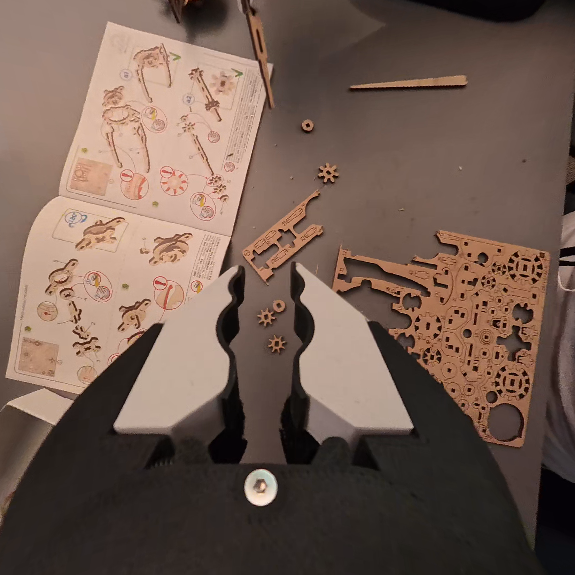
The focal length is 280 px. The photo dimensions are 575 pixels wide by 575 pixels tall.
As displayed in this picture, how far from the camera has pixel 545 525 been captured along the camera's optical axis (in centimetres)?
36.0

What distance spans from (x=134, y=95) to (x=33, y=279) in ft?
0.549

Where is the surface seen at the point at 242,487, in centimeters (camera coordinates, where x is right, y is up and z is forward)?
(-0.8, -3.6, 4.9)

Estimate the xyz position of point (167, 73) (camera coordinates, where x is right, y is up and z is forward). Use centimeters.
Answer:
(-10.1, 17.9, 23.2)

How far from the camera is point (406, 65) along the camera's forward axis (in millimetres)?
259

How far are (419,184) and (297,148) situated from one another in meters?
0.110

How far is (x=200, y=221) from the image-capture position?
0.225m

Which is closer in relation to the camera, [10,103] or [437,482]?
[437,482]

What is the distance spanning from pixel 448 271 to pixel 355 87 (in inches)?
6.93

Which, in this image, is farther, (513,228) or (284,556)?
(513,228)

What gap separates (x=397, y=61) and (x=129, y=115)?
23.7 centimetres

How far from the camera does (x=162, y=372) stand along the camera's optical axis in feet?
0.244

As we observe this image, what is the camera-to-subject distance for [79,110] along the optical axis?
221 millimetres

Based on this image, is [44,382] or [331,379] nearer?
[331,379]

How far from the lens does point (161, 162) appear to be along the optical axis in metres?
0.225

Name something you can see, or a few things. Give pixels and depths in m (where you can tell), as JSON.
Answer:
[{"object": "wooden stick", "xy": [409, 82], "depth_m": 0.255}, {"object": "open instruction booklet", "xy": [152, 175], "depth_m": 0.223}, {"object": "small ring", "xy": [279, 306]}, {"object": "large punched wooden sheet", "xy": [460, 330], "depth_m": 0.244}, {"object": "small offcut", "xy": [282, 240], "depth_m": 0.235}]

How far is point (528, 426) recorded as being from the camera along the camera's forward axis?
9.74 inches

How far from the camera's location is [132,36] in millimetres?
231
